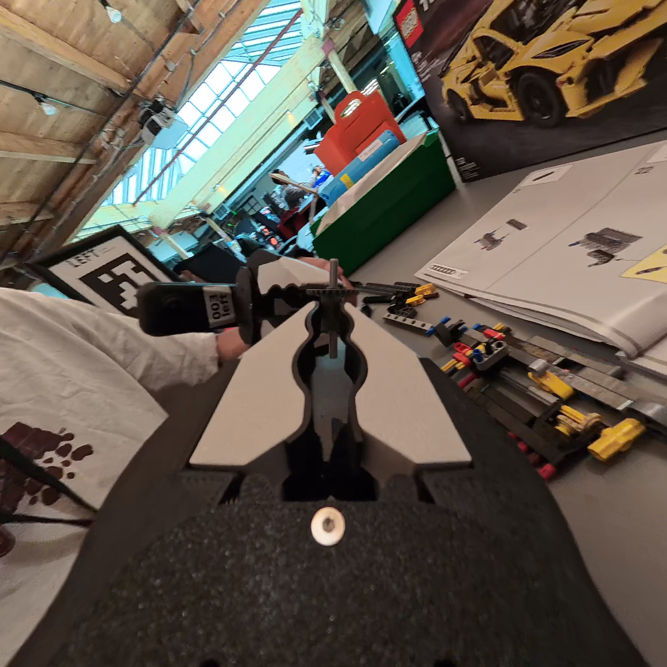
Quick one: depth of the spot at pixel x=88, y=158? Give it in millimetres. 4059 millimetres
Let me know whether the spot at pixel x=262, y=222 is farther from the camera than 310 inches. No
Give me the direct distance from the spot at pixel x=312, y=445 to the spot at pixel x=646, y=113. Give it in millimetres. 447 millimetres
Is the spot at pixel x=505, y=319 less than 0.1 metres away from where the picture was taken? No
